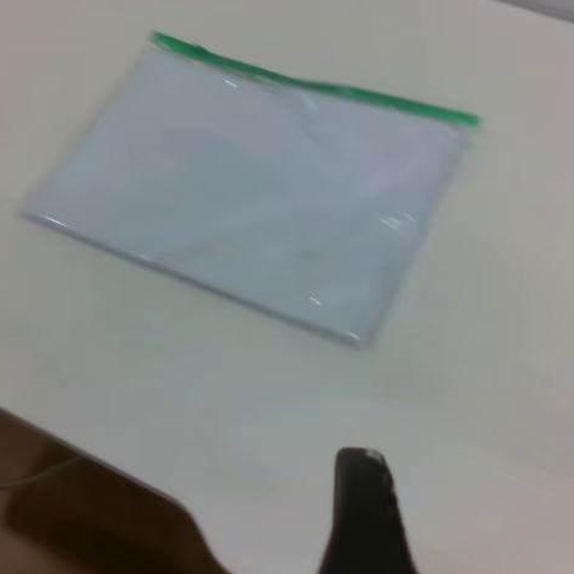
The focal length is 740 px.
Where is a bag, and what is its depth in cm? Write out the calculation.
Location: (242, 193)
Endpoints: (102, 109), (421, 234)
Apparent span = sqrt((421 - 102)**2 + (234 - 109)**2) = 343 px
Actual span ~ 30.5 cm
Depth = focal length * actual span / apparent span = 740 * 30.5 / 343 = 65.8 cm
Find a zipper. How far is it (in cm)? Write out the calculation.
Location: (321, 87)
Endpoints: (153, 42), (476, 124)
Apparent span = sqrt((476 - 153)**2 + (124 - 42)**2) = 333 px
Actual span ~ 30.8 cm
Depth = focal length * actual span / apparent span = 740 * 30.8 / 333 = 68.4 cm
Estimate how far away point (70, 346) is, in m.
0.565
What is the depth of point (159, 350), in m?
0.558
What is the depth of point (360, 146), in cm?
63.8
